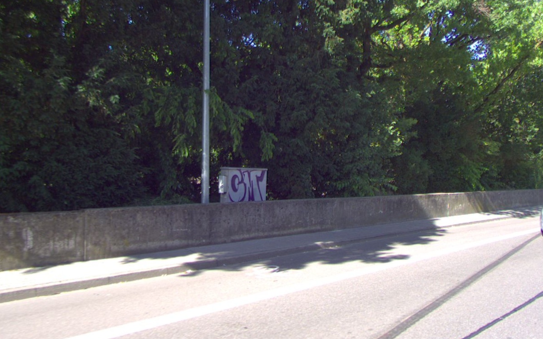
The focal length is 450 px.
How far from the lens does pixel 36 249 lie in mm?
6318

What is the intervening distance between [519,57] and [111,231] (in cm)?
1933

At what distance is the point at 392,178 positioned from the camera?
52.6 feet

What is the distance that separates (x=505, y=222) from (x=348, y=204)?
6617 millimetres

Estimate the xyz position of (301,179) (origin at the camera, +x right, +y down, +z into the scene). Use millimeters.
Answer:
(789, 265, 12318)

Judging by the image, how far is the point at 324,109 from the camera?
12.0m

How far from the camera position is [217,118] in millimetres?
10089

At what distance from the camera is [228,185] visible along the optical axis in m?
10.5

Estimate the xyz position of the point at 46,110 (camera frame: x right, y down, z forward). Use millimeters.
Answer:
(-3892, -996, 7469)

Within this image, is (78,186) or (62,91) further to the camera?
(78,186)

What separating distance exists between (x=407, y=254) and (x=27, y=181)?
7.23 meters

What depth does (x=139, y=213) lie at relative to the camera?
7.57 m

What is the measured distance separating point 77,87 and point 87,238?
2.86 metres

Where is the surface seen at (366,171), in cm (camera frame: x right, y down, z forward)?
(285, 5, 1408)

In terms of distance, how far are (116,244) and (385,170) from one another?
9.62 meters

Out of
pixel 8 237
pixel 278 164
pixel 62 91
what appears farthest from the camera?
pixel 278 164

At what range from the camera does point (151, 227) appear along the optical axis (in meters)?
7.76

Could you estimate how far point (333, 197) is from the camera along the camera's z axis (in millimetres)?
11600

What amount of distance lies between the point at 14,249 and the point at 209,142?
175 inches

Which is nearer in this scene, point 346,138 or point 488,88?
point 346,138

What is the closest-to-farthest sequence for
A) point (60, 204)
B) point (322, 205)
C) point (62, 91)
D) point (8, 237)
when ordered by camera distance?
point (8, 237), point (62, 91), point (60, 204), point (322, 205)

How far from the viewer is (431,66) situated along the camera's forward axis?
17304 millimetres

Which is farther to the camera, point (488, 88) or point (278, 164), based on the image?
point (488, 88)
